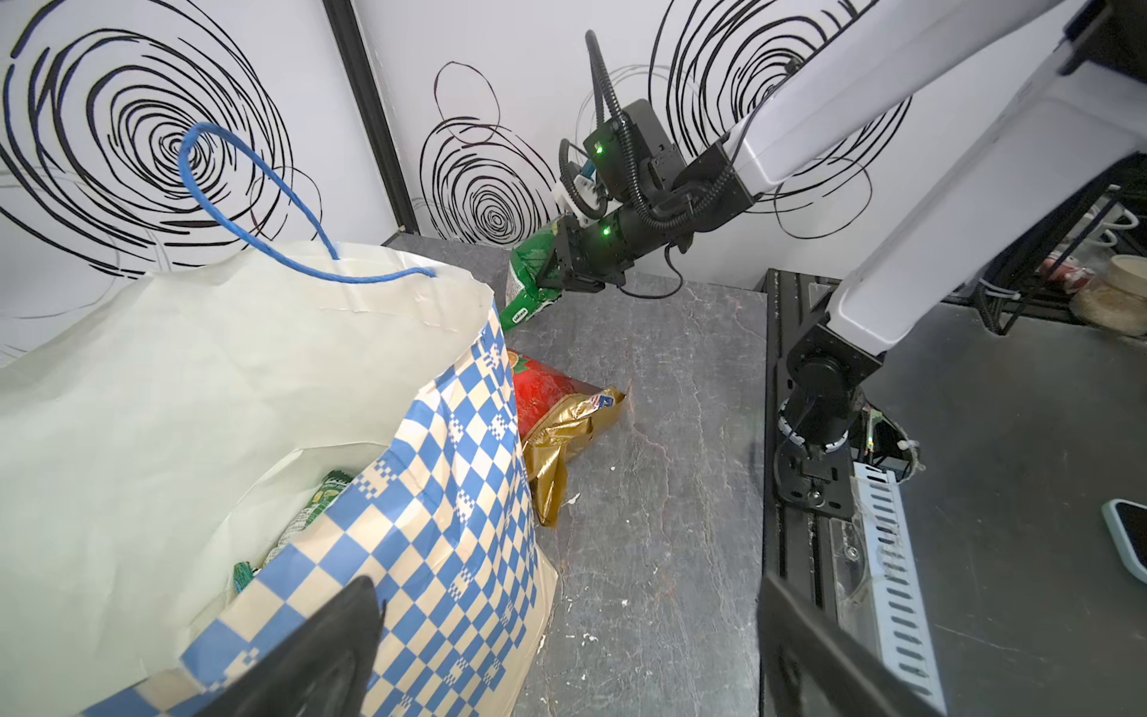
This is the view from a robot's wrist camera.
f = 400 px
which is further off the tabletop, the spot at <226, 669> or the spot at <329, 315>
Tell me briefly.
The spot at <226, 669> is higher.
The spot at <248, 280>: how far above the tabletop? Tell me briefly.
Its height is 25.3 cm.
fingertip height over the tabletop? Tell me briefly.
The tips are 29.3 cm up.
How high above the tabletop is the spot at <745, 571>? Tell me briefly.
Its height is 0.0 cm.
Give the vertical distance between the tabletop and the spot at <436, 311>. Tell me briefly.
Its height is 23.2 cm.
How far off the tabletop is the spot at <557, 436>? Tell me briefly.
It's 6.3 cm up.
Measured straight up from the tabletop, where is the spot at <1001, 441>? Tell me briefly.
It's 0.0 cm up.
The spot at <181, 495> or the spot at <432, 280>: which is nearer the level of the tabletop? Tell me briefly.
It's the spot at <181, 495>.
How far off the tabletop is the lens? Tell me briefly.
It's 39.6 cm up.
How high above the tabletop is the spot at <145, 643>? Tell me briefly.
Its height is 5.9 cm.
